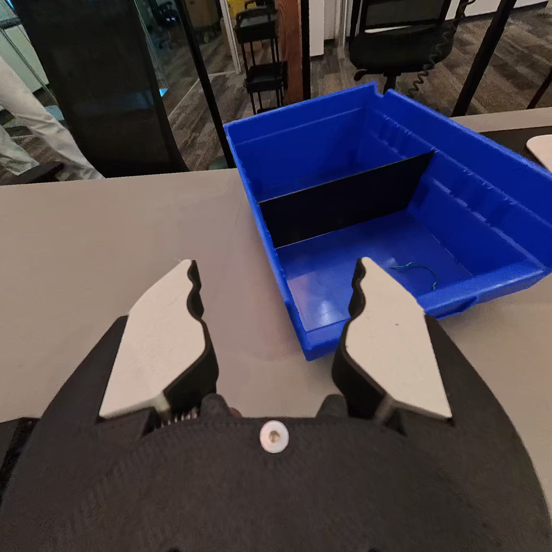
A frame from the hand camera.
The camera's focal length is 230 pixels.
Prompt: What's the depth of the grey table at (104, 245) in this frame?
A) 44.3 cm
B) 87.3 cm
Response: A) 44.3 cm

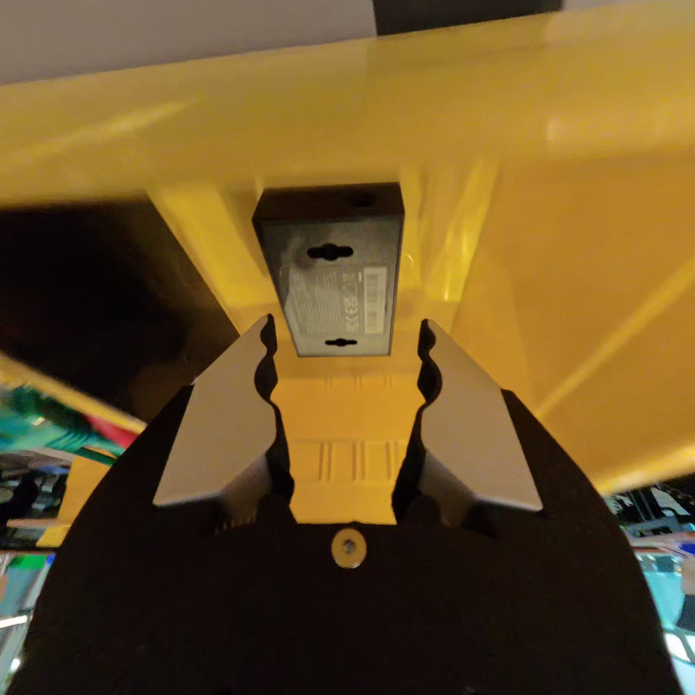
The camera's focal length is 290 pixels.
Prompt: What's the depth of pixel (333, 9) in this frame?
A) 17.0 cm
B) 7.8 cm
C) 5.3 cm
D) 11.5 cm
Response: B) 7.8 cm

